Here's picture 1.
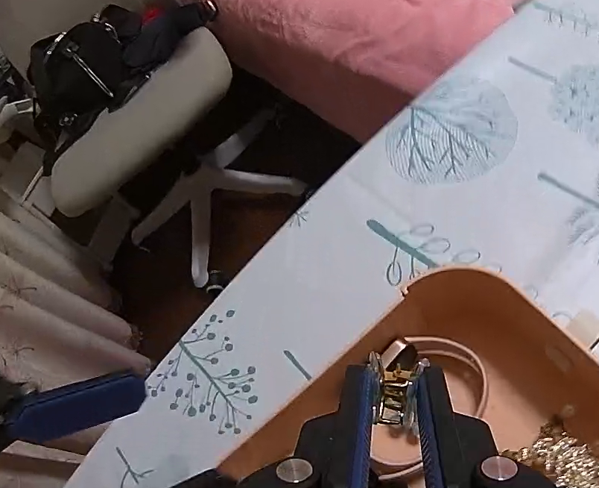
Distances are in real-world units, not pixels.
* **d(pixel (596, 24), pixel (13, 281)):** 103cm.
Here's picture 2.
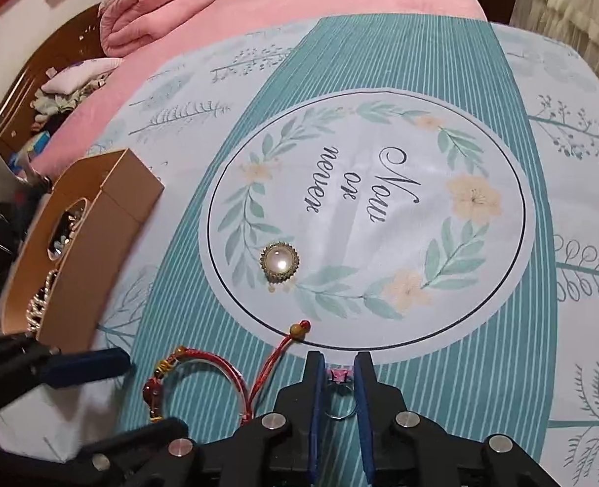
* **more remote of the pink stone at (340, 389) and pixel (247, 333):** Pixel (247, 333).
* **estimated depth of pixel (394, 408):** 8cm.
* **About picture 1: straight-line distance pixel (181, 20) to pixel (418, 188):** 91cm.
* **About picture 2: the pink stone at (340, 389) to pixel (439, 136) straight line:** 16cm.
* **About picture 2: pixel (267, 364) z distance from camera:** 13cm.
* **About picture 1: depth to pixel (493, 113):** 28cm.
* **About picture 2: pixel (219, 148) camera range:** 23cm.
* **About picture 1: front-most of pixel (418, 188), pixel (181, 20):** Pixel (418, 188).
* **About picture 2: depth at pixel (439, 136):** 18cm.
